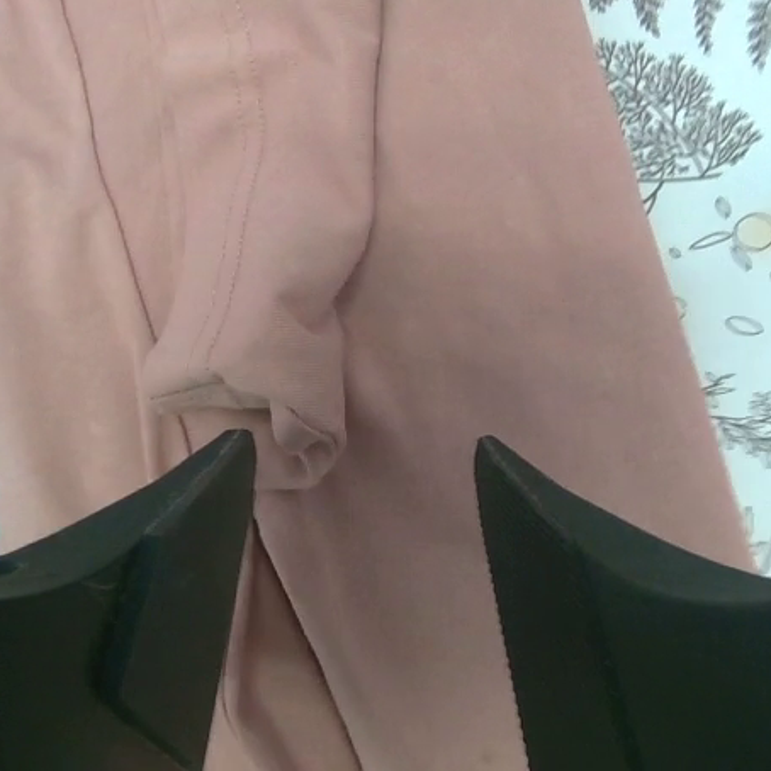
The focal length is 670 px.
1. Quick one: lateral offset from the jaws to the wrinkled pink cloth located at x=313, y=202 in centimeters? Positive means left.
+1.3
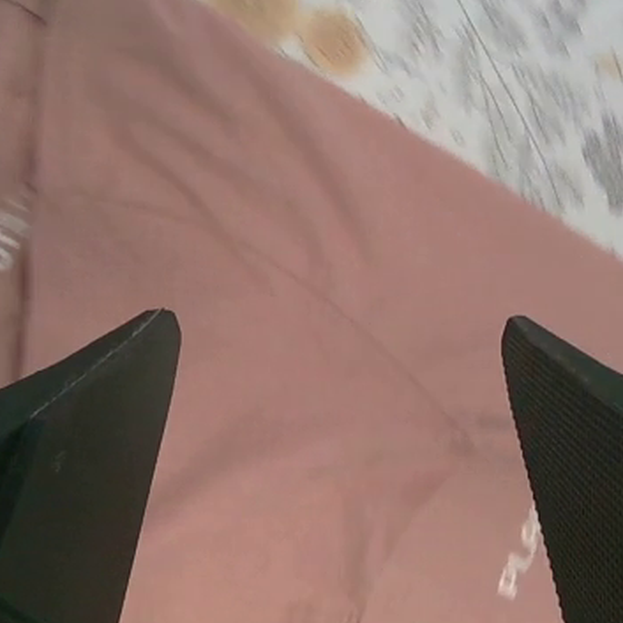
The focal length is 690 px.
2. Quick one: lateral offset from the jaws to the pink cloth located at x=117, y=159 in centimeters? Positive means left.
+8.6
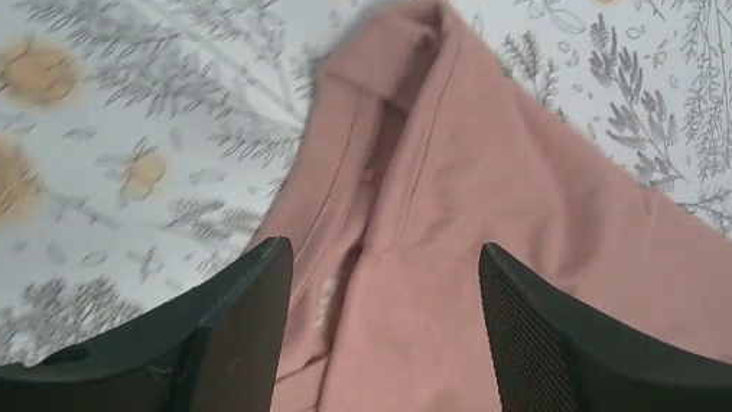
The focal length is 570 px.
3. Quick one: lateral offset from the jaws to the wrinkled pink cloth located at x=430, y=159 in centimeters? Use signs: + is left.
-2.0
